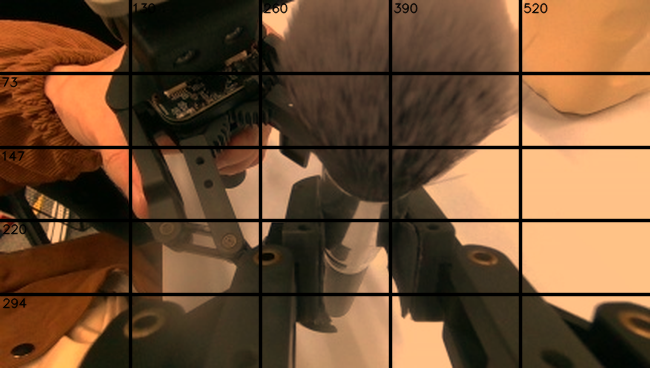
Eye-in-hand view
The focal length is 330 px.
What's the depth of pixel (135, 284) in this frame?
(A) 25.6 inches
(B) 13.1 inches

B

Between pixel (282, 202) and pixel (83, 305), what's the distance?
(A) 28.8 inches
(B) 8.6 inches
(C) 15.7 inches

B

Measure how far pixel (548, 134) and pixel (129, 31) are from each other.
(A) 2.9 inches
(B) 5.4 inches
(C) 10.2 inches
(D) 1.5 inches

C

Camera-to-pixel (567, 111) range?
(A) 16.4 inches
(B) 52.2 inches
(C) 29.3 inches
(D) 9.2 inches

D

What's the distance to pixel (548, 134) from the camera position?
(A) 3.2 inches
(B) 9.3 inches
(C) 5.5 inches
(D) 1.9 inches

B

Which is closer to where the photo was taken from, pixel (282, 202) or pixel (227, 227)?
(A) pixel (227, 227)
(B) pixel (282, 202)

A

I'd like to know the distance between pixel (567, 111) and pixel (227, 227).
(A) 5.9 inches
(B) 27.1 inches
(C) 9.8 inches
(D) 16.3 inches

C

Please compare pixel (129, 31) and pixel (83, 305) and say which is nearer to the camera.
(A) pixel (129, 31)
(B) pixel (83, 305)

A

